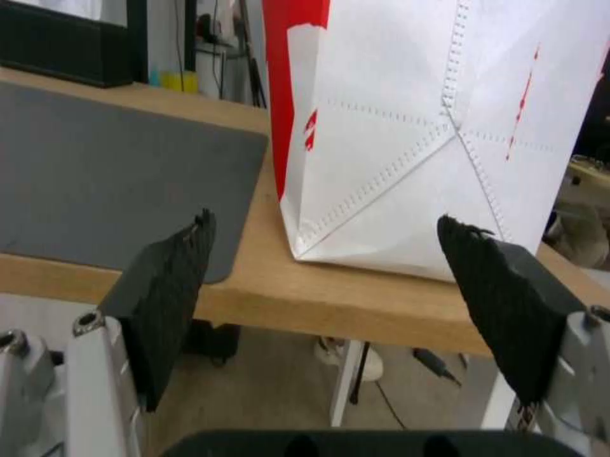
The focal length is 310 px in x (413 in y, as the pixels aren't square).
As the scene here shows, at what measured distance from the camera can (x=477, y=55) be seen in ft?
0.684

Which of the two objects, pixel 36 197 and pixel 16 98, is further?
pixel 16 98

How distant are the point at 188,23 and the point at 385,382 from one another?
1417mm

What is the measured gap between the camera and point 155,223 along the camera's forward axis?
252 millimetres

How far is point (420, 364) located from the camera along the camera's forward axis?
4.596 feet

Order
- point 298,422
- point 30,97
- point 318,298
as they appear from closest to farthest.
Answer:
1. point 318,298
2. point 30,97
3. point 298,422

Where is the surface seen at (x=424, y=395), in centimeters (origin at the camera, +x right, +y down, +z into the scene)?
(49.1, 52.0, 127.1)

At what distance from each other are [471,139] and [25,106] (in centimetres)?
56.8

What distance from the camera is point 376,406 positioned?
3.852 feet

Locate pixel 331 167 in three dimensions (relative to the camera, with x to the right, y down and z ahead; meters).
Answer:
(0.019, -0.034, 0.229)

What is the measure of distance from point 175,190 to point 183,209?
0.125 feet

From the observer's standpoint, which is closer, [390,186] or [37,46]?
[390,186]

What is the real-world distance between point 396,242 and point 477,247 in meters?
0.123

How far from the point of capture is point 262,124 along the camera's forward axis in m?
0.639

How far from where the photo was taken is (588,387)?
74mm

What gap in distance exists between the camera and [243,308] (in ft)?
0.684

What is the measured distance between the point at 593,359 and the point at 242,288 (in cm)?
17.4

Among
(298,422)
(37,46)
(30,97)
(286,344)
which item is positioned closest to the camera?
(30,97)

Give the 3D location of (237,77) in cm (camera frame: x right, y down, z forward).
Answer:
(-50.1, -84.1, 228.1)

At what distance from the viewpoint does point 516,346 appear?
0.094 m

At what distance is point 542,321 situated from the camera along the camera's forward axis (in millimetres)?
85

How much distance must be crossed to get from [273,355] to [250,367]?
105mm

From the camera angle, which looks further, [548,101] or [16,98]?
[16,98]
